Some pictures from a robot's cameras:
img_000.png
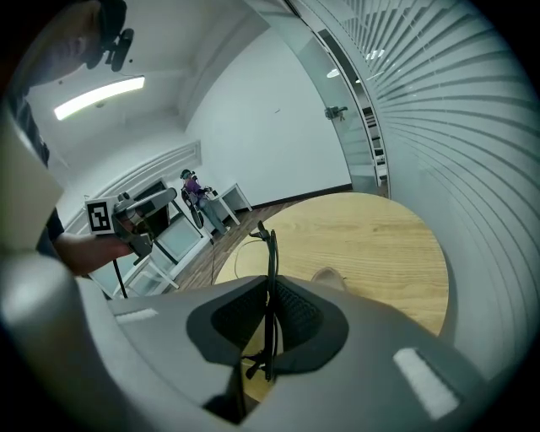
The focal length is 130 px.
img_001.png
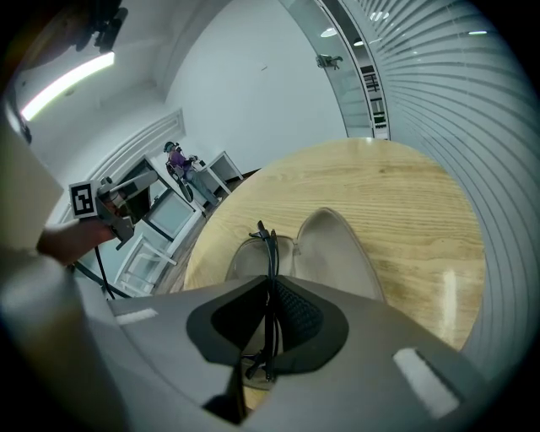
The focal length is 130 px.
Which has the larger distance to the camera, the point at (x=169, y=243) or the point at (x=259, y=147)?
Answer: The point at (x=169, y=243).
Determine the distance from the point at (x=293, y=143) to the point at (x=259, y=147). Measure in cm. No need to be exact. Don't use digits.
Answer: Sixty-one centimetres.
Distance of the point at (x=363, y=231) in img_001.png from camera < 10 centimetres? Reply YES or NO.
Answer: NO.
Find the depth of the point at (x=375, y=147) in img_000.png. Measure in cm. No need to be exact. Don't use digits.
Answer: One hundred thirty-four centimetres.
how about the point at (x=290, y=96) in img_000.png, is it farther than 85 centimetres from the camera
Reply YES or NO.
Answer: YES.
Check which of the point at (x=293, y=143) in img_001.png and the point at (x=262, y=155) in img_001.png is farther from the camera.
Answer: The point at (x=262, y=155) in img_001.png.
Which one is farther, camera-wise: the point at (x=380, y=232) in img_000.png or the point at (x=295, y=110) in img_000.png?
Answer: The point at (x=295, y=110) in img_000.png.
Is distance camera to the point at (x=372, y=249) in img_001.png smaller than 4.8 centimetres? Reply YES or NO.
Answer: NO.
